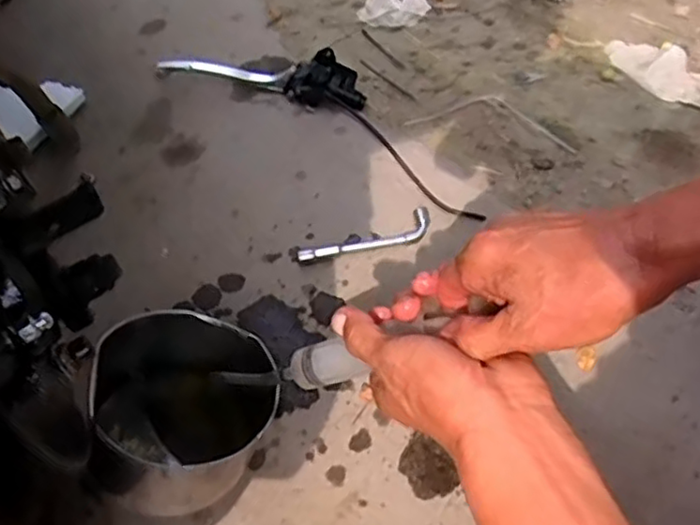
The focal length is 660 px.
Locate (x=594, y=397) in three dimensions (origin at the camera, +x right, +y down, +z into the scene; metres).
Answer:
(0.211, 0.116, 0.568)

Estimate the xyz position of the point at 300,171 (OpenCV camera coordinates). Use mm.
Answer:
(-52, -96, 695)

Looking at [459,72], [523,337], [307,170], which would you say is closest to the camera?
[523,337]

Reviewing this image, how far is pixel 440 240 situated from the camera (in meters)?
0.645

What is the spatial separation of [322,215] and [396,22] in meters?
0.284

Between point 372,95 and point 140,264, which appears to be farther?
point 372,95

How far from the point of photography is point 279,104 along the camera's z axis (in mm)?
736

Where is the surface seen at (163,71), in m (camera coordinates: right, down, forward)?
(-0.209, -0.214, 0.739)

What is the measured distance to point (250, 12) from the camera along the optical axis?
0.801 meters

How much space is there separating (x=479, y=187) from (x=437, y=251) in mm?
97

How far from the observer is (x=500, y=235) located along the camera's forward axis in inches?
13.89

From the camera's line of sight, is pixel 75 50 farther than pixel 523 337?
Yes

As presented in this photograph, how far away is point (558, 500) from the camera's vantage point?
1.028 ft

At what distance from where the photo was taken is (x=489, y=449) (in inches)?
13.08

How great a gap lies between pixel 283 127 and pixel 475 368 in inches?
17.48

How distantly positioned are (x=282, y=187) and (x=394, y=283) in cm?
15.8

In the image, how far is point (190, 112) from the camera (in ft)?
2.410

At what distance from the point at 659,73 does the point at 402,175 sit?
327 mm

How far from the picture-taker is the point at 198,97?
0.743 meters

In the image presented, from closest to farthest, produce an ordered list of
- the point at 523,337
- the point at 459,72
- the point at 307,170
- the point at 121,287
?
the point at 523,337, the point at 121,287, the point at 307,170, the point at 459,72

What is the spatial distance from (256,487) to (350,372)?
17.3 cm

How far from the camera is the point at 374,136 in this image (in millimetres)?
709

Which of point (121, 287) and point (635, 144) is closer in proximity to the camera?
point (121, 287)
